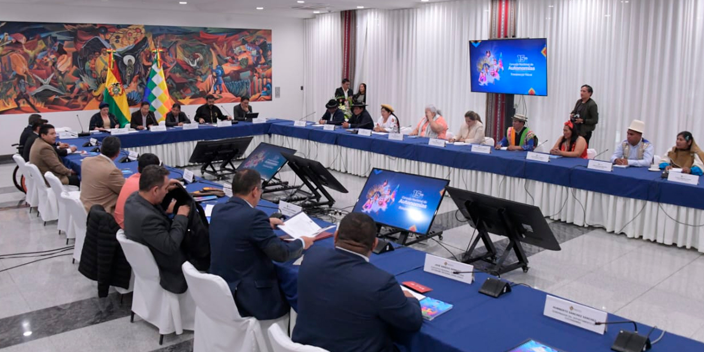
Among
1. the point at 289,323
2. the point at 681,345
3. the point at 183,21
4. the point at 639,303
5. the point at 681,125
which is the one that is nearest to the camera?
the point at 681,345

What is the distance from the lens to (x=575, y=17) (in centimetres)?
817

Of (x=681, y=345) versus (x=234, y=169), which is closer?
(x=681, y=345)

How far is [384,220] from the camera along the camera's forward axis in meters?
4.50

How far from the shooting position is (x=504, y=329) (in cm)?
222

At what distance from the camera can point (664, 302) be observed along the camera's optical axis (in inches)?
157

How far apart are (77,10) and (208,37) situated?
2.56 m

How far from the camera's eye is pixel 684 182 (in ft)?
16.0

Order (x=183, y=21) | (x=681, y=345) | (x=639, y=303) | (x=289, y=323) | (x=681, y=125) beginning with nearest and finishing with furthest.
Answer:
(x=681, y=345), (x=289, y=323), (x=639, y=303), (x=681, y=125), (x=183, y=21)

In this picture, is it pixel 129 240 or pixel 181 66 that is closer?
pixel 129 240

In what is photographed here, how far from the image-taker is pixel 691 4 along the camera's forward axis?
7.01 metres

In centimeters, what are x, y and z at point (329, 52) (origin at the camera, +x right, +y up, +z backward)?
(-50, 276, -1277)

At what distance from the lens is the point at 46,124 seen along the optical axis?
6.04 metres

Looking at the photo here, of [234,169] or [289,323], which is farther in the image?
[234,169]

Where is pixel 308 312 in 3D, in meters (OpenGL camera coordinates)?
(-0.16, -0.52, -2.18)

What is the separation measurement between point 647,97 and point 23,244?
7.47 meters

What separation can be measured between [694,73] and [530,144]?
2.35 m

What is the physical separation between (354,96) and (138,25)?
440 centimetres

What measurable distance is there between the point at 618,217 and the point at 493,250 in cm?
160

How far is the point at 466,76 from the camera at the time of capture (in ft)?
32.1

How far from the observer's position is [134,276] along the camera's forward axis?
147 inches

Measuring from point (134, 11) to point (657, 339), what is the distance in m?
10.9

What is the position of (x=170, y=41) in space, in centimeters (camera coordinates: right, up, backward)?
(-361, 267, -1140)
